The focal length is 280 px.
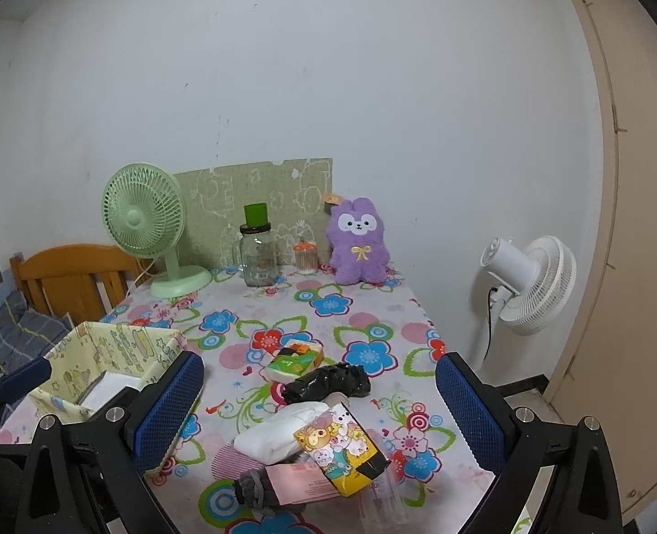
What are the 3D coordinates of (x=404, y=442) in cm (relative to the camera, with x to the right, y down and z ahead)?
(8.1, 18.2, 24.4)

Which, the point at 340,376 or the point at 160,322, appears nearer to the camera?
the point at 340,376

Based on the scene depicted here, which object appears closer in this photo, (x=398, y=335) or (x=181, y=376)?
(x=181, y=376)

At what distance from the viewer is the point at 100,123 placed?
564mm

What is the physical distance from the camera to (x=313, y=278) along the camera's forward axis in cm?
65.6

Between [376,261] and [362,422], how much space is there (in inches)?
15.36

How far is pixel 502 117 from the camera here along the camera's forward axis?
24.33 inches

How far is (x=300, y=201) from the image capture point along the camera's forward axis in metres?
0.701

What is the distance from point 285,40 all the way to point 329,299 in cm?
65.6

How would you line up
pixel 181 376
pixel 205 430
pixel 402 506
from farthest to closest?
1. pixel 205 430
2. pixel 402 506
3. pixel 181 376

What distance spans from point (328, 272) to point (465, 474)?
0.545 metres

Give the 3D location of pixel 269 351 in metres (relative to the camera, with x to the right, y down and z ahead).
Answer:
(-0.090, 0.127, 0.404)

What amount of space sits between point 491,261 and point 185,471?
2.357ft

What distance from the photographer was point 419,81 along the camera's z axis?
0.591 metres

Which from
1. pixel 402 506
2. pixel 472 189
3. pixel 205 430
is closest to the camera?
pixel 402 506

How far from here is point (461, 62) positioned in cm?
56.1

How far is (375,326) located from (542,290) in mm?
444

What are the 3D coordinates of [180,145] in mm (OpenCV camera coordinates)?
(-394, -331, 626)

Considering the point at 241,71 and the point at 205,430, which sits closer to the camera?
the point at 205,430

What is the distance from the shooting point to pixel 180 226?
524mm

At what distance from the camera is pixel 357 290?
0.590 meters

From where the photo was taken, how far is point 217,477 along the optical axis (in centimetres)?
20.1

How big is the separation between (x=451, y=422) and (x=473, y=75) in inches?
32.57
